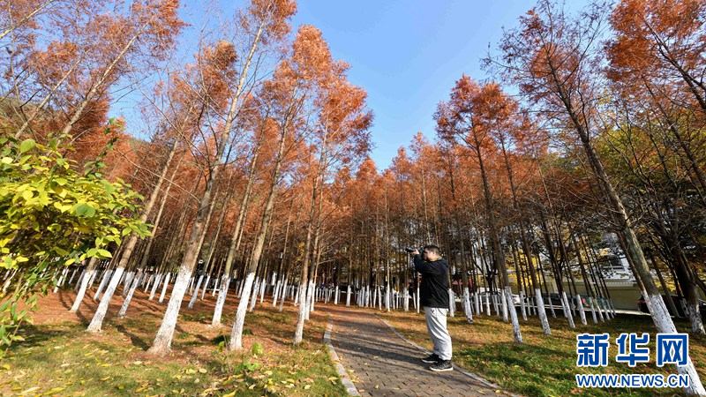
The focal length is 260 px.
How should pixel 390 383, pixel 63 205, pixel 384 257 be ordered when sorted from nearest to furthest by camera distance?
pixel 63 205, pixel 390 383, pixel 384 257

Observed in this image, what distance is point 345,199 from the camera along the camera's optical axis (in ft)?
55.0

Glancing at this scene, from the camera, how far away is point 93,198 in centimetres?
188

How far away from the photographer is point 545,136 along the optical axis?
777cm

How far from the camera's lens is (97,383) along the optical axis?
3.76 metres

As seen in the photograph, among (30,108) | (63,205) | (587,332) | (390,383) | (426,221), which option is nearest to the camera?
(63,205)

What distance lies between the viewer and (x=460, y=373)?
5.27 m

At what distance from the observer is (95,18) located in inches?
331

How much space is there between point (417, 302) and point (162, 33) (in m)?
21.3

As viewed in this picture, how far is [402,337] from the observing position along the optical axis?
31.2 ft

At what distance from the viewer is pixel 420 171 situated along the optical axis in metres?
18.9

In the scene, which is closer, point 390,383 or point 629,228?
point 390,383

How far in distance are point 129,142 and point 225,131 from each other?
31.8ft

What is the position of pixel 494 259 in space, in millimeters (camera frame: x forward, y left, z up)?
(22281, -12204, -5285)

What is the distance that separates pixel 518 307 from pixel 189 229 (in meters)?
33.4

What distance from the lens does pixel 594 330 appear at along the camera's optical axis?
12.1 metres

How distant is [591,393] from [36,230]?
26.8 feet

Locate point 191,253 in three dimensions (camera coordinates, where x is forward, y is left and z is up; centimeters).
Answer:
(628, 393, -134)

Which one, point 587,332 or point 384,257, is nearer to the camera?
point 587,332

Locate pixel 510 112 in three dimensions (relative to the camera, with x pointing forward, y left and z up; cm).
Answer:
(1118, -681, 372)

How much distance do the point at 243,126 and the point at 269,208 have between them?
12.0 feet

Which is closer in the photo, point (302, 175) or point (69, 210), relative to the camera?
point (69, 210)

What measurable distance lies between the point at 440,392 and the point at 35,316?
12.0 meters
